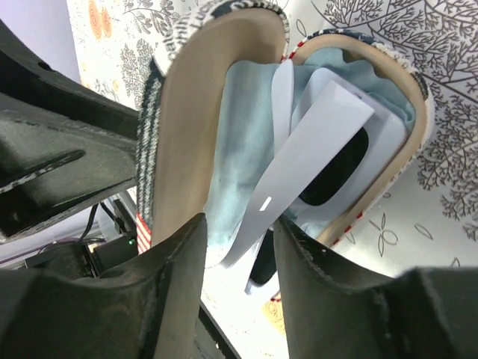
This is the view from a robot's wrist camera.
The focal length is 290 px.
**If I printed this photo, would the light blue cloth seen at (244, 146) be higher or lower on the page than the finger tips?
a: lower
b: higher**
b: higher

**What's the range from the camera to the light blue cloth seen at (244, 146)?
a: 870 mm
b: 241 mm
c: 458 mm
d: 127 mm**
d: 127 mm

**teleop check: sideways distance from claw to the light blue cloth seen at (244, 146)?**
3 mm to the right.

